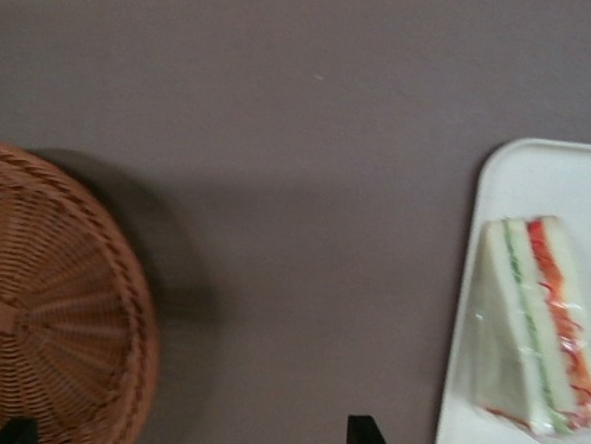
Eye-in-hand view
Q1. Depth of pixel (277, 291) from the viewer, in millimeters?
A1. around 429 millimeters

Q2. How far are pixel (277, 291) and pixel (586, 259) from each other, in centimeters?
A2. around 22.8 centimeters

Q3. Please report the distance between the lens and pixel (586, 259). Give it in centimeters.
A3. around 40.0 centimeters

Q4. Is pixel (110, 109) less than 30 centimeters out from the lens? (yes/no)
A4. no

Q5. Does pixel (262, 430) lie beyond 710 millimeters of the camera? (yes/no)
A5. no

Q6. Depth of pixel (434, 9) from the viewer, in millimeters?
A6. around 387 millimeters

